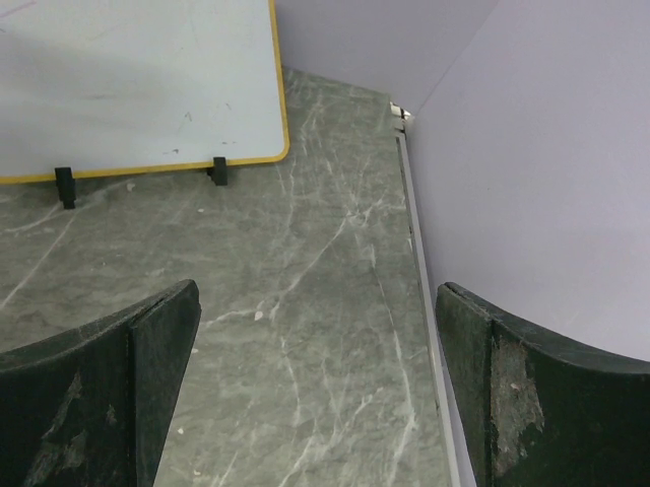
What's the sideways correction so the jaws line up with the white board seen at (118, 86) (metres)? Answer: 0.209 m left
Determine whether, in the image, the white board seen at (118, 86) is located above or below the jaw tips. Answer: above
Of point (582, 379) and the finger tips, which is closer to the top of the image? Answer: the finger tips
